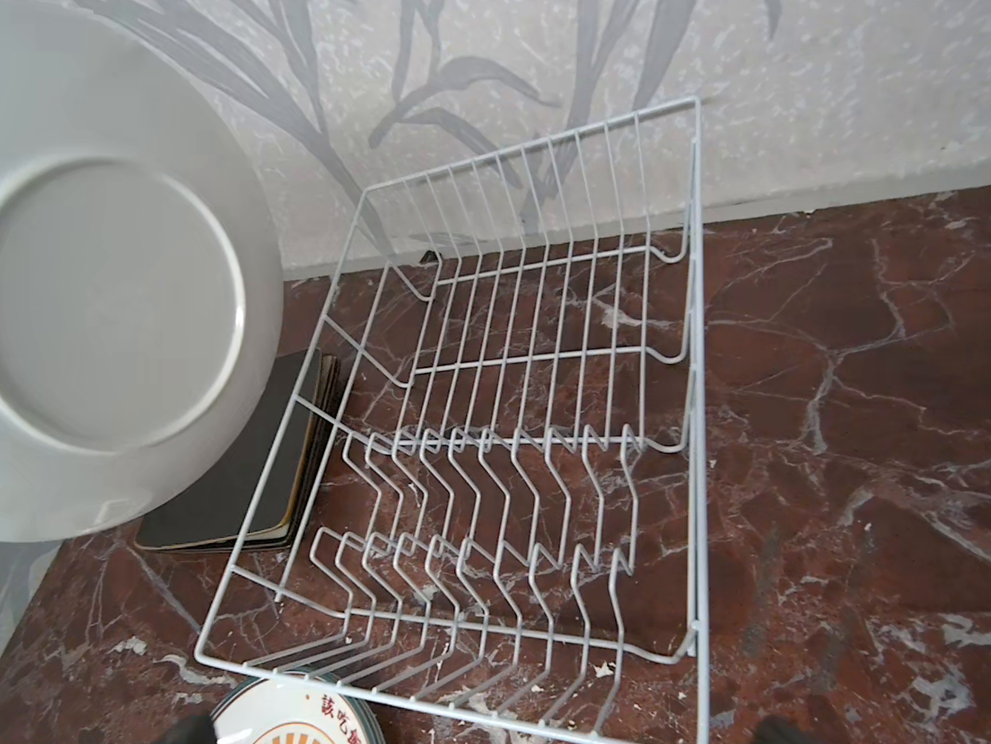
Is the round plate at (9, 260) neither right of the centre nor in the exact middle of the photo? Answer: yes
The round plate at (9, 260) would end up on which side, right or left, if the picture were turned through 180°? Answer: right
